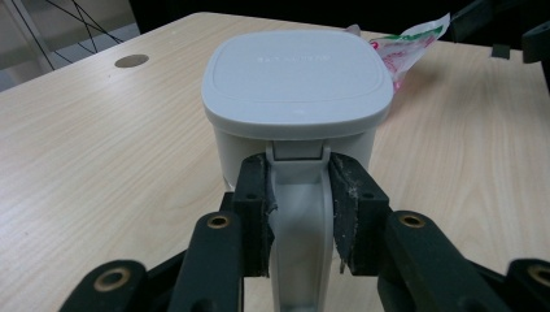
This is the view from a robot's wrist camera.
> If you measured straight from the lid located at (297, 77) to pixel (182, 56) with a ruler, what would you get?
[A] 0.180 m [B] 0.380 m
[B] 0.380 m
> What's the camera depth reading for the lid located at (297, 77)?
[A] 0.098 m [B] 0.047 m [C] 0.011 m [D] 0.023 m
[A] 0.098 m
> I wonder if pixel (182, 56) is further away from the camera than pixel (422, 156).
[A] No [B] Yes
[B] Yes
